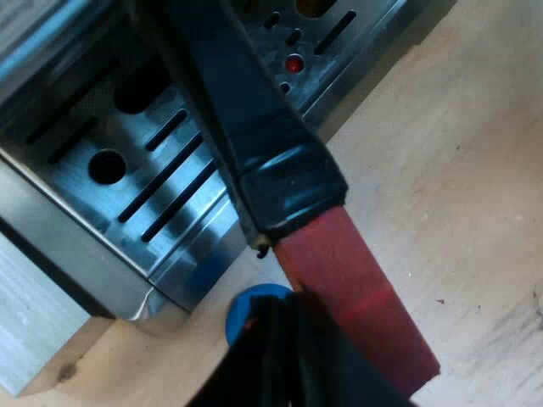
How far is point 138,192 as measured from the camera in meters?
0.260

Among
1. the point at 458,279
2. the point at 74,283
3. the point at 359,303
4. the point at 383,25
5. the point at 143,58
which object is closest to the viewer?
the point at 359,303

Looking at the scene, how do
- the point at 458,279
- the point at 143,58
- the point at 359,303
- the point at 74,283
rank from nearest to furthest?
the point at 359,303 → the point at 74,283 → the point at 143,58 → the point at 458,279

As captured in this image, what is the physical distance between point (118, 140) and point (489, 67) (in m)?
0.257

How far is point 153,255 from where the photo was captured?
254mm

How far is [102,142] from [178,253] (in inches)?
2.73

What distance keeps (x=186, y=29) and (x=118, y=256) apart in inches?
5.97

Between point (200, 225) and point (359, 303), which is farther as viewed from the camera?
point (200, 225)

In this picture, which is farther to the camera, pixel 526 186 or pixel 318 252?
pixel 526 186

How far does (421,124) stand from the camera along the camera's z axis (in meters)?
0.346

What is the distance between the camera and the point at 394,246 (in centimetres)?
32.6

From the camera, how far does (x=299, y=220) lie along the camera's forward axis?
0.117m

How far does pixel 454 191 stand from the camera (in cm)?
33.8

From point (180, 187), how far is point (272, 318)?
172 mm

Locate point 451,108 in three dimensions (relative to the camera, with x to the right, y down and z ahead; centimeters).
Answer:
(11.8, -7.3, 35.1)

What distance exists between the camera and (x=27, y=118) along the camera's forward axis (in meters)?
0.263

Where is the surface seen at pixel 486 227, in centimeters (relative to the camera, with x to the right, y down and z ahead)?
(13.4, 0.7, 33.4)

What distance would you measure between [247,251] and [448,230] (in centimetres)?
13.0

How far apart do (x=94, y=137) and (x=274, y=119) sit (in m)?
0.170

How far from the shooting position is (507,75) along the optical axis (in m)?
0.361

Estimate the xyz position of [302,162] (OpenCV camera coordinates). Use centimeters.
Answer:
(0.6, -1.3, 12.1)

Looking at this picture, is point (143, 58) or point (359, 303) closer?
point (359, 303)

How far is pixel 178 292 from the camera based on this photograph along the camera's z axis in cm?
26.6
